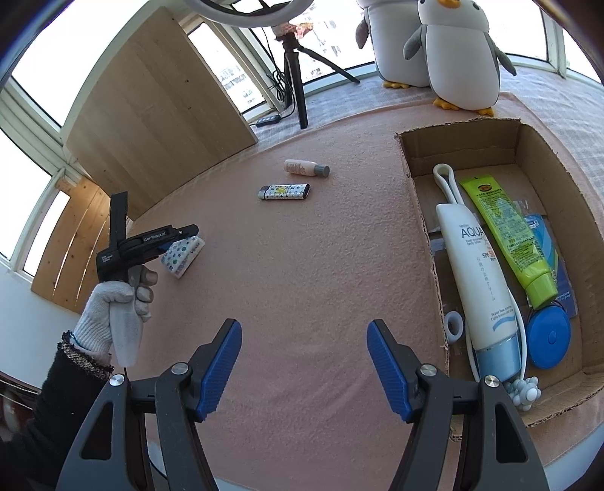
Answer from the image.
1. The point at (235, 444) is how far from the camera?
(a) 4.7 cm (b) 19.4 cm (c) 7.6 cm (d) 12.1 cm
b
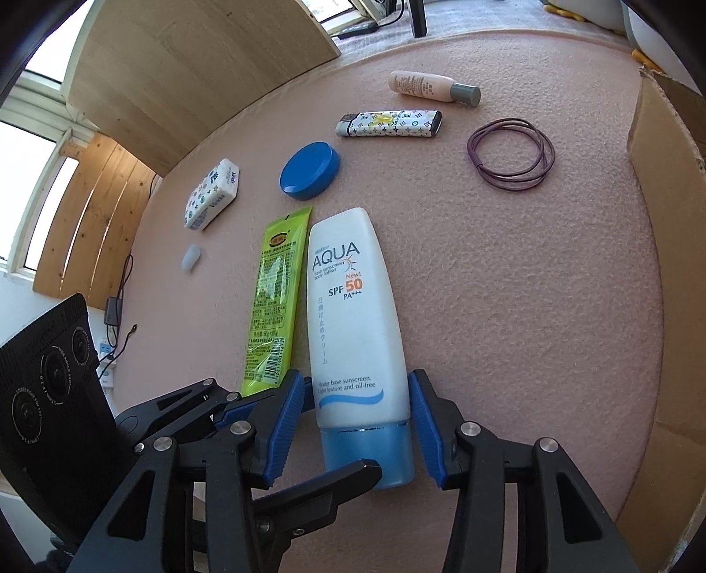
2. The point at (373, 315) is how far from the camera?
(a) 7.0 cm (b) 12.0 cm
b
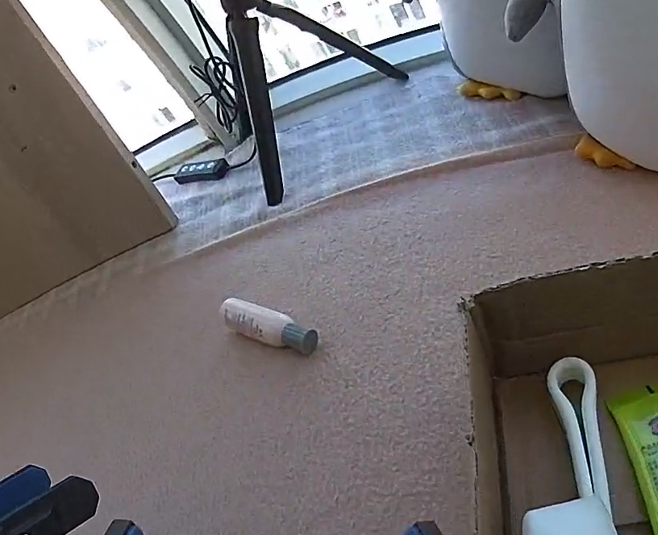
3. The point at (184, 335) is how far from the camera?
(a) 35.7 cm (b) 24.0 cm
a
